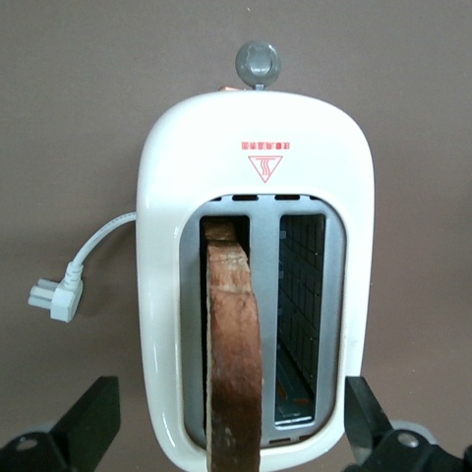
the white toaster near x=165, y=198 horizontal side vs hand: left
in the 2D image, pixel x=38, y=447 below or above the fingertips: below
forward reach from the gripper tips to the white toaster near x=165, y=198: 0.9 inches
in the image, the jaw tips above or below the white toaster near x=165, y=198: below
